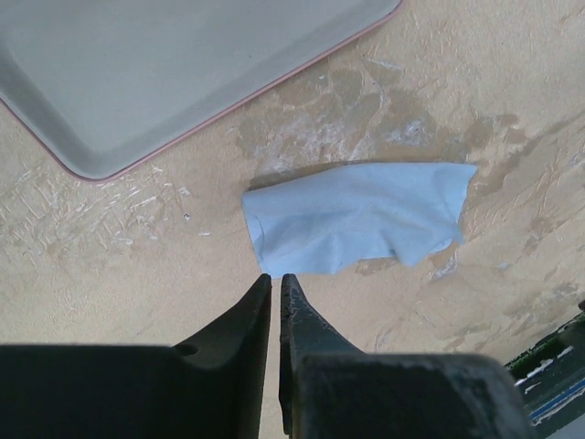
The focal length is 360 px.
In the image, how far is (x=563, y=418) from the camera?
356 mm

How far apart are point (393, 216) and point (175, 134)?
0.123 metres

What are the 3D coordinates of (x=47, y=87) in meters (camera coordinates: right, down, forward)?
(-0.101, -0.055, 0.142)

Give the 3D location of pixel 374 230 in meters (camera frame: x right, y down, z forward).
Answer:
(0.045, 0.005, 0.206)

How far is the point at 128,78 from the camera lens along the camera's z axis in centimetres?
14.7

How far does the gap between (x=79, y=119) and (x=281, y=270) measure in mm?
123

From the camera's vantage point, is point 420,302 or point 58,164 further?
point 420,302

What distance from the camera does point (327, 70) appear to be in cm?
16.6

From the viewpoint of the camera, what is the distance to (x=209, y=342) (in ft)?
0.257

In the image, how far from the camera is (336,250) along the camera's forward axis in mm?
200

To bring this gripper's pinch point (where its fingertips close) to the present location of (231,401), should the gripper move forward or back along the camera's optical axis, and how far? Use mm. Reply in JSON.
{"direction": "back", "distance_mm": 99}

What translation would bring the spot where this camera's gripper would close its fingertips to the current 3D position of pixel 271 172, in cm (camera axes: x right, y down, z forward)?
(-0.5, -5.0, 3.3)

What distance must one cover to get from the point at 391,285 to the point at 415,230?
0.147 ft

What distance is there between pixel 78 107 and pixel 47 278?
9.0 cm

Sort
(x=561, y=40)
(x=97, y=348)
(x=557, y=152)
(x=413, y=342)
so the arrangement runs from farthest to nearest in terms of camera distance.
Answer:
(x=413, y=342) → (x=557, y=152) → (x=561, y=40) → (x=97, y=348)

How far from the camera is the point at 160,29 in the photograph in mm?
142

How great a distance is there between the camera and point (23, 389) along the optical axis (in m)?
0.030

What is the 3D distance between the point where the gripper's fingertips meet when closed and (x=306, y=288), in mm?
75

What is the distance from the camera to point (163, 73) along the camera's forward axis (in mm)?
149

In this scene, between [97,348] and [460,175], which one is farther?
[460,175]

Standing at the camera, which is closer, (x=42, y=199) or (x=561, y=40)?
(x=42, y=199)

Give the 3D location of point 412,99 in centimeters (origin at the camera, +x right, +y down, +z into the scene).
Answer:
(5.9, -6.3, 18.1)

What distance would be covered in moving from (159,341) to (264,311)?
0.450 feet

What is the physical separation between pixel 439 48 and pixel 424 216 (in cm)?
8.9

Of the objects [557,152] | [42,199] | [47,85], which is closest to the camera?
[47,85]

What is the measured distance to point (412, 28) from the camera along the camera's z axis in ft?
0.543

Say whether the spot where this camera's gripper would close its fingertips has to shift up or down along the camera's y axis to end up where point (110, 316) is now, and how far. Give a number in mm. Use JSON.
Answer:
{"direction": "down", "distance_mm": 28}
